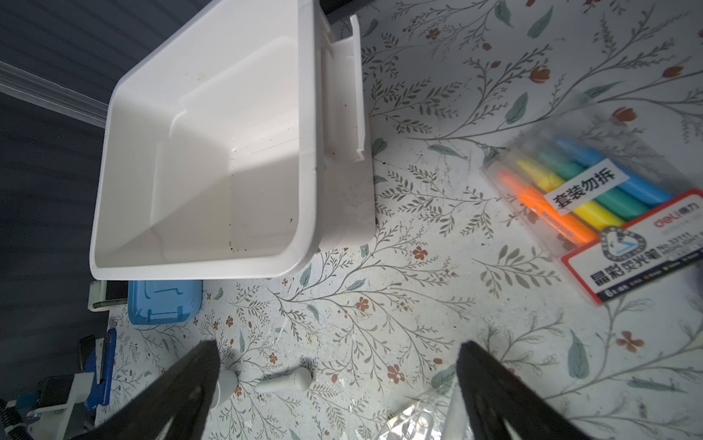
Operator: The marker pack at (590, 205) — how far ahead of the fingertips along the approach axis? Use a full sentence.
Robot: Ignoring sideways offset, the marker pack at (590, 205) is ahead of the fingertips along the gripper's axis by 116 mm.
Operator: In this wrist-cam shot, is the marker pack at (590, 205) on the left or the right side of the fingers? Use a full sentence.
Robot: Compared with the jaws, the marker pack at (590, 205) is off to the right.
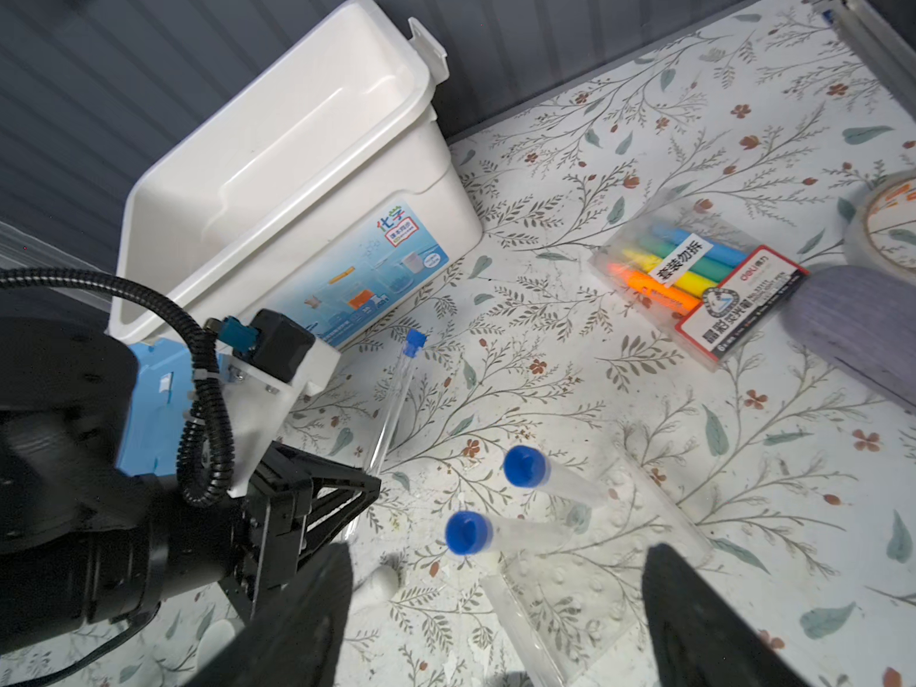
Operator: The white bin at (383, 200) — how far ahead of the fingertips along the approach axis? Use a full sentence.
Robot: Ignoring sideways offset, the white bin at (383, 200) is ahead of the fingertips along the gripper's axis by 288 mm.
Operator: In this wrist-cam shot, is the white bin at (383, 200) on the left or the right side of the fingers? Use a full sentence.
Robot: Compared with the jaws, the white bin at (383, 200) is off to the left.
